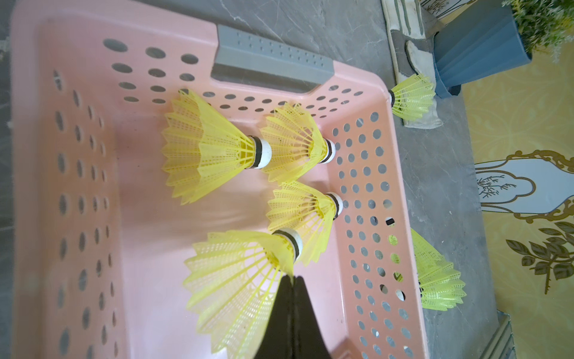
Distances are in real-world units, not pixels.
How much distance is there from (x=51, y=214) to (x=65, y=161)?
2.1 cm

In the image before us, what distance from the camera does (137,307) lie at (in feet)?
0.434

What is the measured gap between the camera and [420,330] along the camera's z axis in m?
0.163

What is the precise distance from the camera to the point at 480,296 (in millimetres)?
440

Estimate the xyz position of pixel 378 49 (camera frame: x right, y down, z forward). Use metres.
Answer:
(0.149, -0.191, 0.329)

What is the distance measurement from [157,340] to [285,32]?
28.7 centimetres

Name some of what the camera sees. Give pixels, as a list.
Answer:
- mid-frame pink storage box [40,156]

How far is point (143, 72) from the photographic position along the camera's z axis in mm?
105

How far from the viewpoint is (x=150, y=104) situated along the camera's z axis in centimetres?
13.4

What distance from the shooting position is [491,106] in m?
0.526

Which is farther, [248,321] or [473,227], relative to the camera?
[473,227]

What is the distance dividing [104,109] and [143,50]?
0.057m

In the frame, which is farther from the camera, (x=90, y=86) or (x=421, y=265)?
(x=421, y=265)

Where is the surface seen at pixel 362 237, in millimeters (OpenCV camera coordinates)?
(74, 60, 201)

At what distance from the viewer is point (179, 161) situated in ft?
0.465

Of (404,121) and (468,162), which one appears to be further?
(468,162)

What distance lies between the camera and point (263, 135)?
18.9cm

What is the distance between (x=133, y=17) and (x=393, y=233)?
0.693ft
